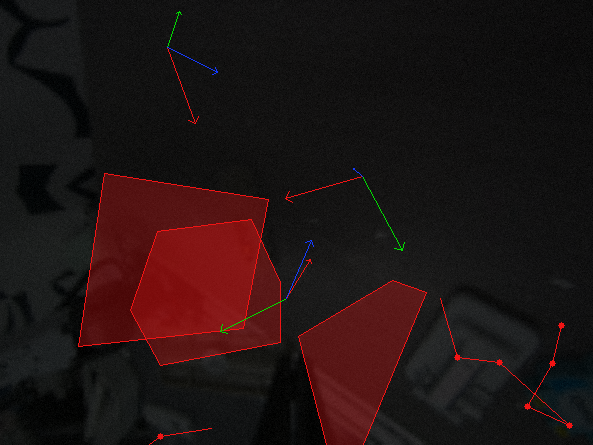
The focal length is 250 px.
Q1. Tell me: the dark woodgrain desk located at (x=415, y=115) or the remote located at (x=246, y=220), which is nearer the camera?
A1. The dark woodgrain desk.

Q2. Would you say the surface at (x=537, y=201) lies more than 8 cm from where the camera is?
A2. Yes.

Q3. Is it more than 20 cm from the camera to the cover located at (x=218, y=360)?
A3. No.

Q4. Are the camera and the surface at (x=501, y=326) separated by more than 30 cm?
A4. No.

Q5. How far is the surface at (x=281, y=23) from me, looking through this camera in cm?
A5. 25.8 cm.

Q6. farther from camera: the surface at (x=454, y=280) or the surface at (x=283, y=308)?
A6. The surface at (x=283, y=308).

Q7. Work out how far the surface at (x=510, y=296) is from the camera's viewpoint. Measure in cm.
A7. 21.1 cm.

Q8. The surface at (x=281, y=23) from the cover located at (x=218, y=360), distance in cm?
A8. 29.0 cm.

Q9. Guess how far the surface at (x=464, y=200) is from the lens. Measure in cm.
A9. 21.3 cm.

